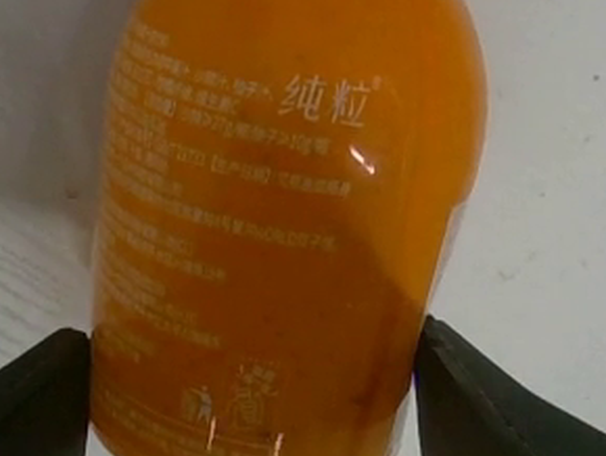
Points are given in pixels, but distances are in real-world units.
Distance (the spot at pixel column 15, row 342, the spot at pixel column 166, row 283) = 72 mm
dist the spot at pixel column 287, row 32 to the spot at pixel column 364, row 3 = 12 mm
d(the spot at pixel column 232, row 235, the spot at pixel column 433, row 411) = 43 mm
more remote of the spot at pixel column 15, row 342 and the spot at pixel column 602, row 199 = the spot at pixel column 602, row 199
